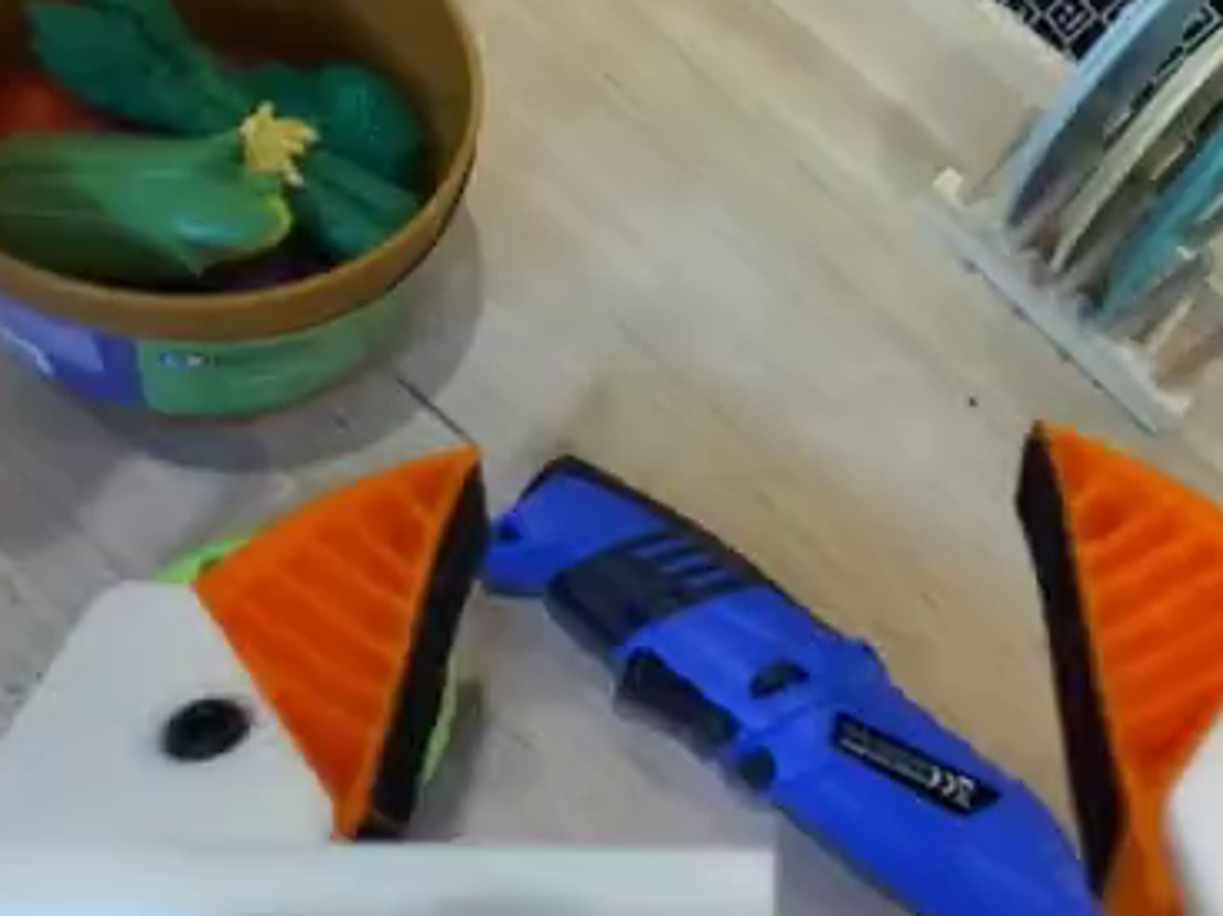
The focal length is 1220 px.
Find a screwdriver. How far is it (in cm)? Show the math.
Location: (784, 717)
Edges: (752, 791), (861, 644)
Apparent size = sqrt((861 - 752)**2 + (791 - 644)**2) = 183 px
True size ~ 5.1 cm
Depth = focal length * true size / apparent size = 1220 * 5.1 / 183 = 34.0 cm
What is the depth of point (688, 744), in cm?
35.9
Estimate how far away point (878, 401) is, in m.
0.431
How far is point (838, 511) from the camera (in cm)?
40.7
